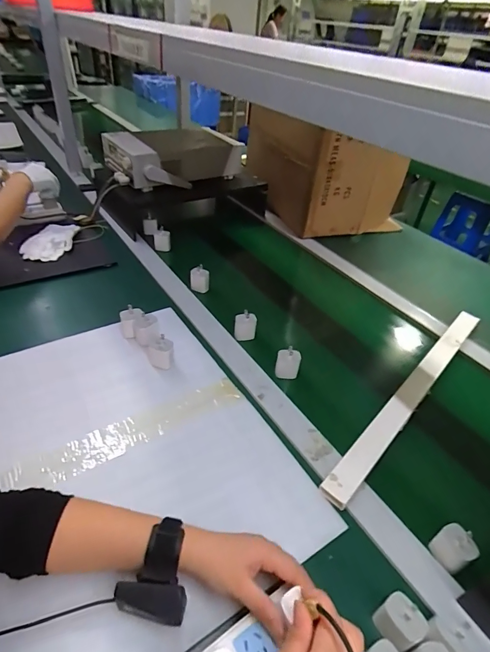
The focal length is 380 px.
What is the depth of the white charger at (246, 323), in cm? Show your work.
Edge pixels: (245, 309), (245, 341)
Actual size ≈ 6.6 cm
Size in the image = 341 - 309 = 32 px
Distance = focal length × actual size / size in the image = 380 × 6.6 / 32 = 78.4 cm
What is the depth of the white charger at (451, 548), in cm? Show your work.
Edge pixels: (442, 527), (468, 564)
Actual size ≈ 5.5 cm
Size in the image = √((468 - 442)² + (564 - 527)²) = 45 px
Distance = focal length × actual size / size in the image = 380 × 5.5 / 45 = 46.4 cm
